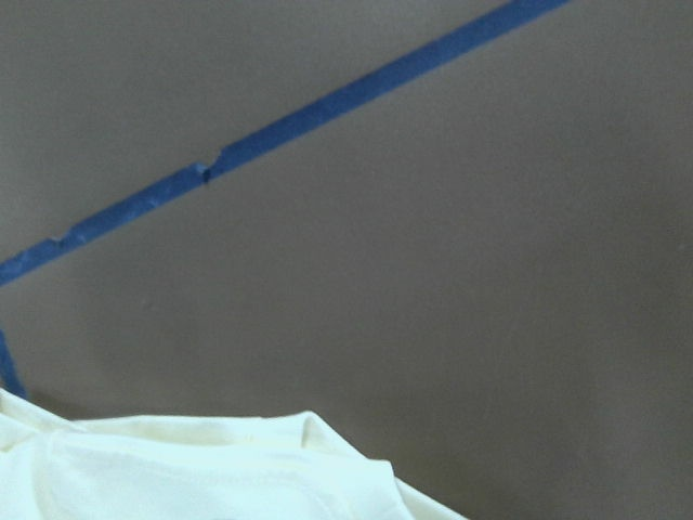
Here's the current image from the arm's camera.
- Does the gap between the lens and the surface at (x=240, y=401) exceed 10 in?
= no
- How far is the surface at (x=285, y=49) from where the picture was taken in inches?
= 7.9
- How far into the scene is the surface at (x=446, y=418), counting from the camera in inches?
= 7.6
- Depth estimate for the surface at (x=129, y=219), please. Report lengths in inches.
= 8.5
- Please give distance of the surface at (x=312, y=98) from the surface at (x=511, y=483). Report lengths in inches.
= 6.6
